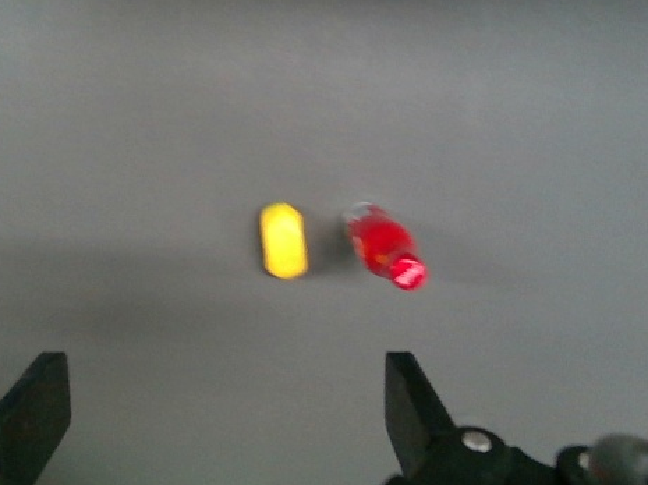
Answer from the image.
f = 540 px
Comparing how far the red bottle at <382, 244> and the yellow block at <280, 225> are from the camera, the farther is the yellow block.
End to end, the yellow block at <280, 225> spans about 7.9 cm.
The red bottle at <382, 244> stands 18.5 cm high.
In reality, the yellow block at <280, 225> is 4.3 cm wide.
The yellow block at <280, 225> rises 4.8 cm from the table.
